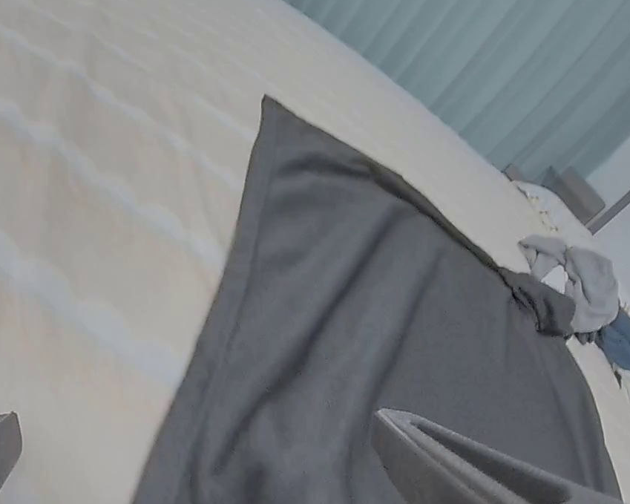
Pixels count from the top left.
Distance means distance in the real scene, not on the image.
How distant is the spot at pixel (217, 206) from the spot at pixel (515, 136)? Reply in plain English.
Straight-line distance, the spot at pixel (515, 136) to the spot at pixel (217, 206): 1.921 m.
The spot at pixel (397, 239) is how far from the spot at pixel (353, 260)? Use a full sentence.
A string stretched from the spot at pixel (353, 260) to the spot at pixel (397, 239) would measure 0.098 m.
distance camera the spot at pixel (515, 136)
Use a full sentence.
The estimated depth of the spot at pixel (515, 136) from the camera is 1.775 m.
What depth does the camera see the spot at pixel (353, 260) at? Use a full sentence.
From where the picture was taken, the spot at pixel (353, 260) is about 0.281 m away.
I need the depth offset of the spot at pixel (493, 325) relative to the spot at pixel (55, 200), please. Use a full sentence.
The spot at pixel (493, 325) is farther from the camera than the spot at pixel (55, 200) by 0.251 m.
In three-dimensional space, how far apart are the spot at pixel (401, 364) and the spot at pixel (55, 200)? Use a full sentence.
Measured point to point, the spot at pixel (401, 364) and the spot at pixel (55, 200) are 0.222 m apart.
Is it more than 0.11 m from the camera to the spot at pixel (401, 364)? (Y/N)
Y
